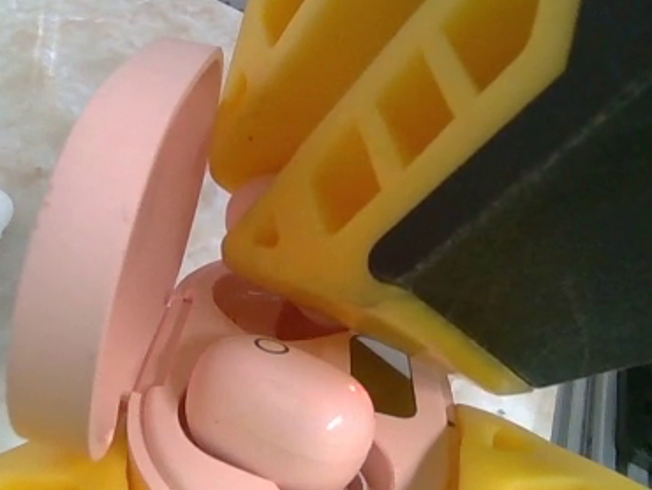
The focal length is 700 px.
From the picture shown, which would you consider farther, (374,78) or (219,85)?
(219,85)

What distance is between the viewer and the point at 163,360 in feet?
0.278

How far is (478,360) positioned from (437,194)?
25mm

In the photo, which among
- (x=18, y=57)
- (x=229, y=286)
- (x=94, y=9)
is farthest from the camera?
(x=94, y=9)

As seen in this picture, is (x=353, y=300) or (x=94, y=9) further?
(x=94, y=9)

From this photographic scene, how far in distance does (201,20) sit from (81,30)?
141 millimetres

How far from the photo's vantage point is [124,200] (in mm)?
64

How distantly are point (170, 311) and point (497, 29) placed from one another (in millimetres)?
56

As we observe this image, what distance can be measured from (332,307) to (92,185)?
3.0cm

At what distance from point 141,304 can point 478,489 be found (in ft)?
0.137

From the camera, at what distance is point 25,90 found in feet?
1.647

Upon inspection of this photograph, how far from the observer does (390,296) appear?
0.066 metres

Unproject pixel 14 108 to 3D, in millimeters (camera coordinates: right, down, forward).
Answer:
(-225, -99, 483)

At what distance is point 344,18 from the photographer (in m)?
0.088

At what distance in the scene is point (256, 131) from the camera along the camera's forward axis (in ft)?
0.325

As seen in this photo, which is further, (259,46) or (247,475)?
(259,46)

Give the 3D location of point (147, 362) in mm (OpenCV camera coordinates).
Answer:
(-22, 14, 84)

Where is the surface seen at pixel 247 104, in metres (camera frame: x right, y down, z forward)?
(-0.011, -0.020, 0.098)

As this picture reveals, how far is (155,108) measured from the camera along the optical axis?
7.0 centimetres

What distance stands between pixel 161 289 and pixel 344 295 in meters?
0.034

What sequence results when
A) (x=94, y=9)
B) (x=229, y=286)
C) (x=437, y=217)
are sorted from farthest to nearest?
(x=94, y=9) → (x=229, y=286) → (x=437, y=217)

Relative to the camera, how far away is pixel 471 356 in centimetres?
7.8

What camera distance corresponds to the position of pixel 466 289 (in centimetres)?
6.6
